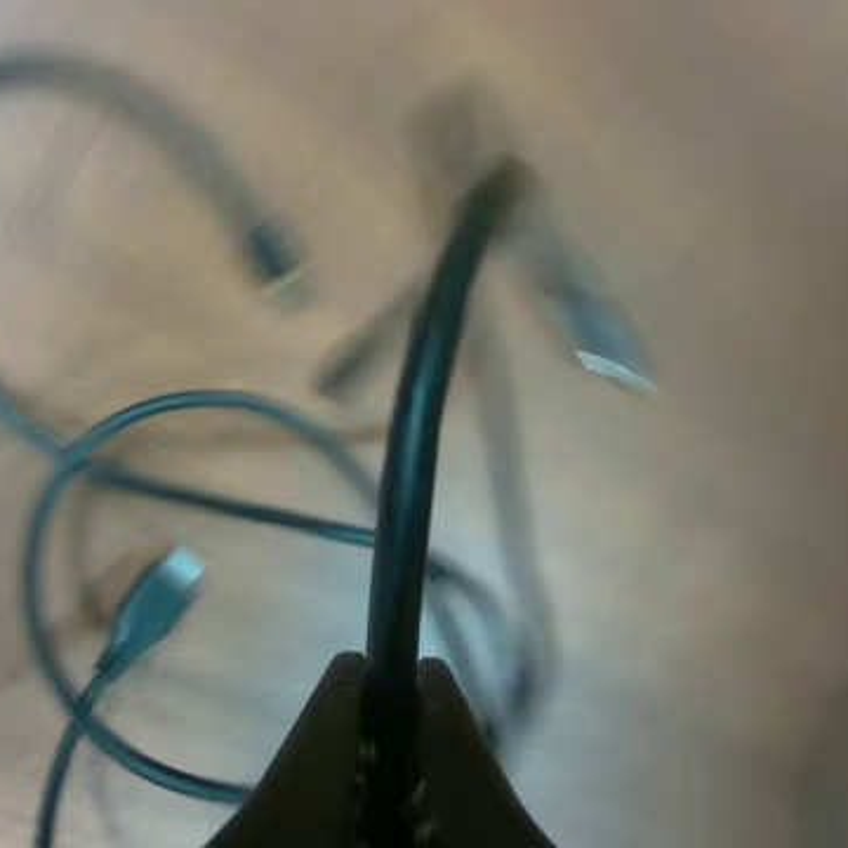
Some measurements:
**Question:** How broad is the small plug near 161,592? I need it in inches.
**Answer:** 0.9

**Question:** If you measured the small plug near 161,592 with a tape, what would you get along its longest side? I need it in inches.
**Answer:** 2.2

**Question:** Say the depth of the small plug near 161,592. I need it in inches.
**Answer:** 12.0

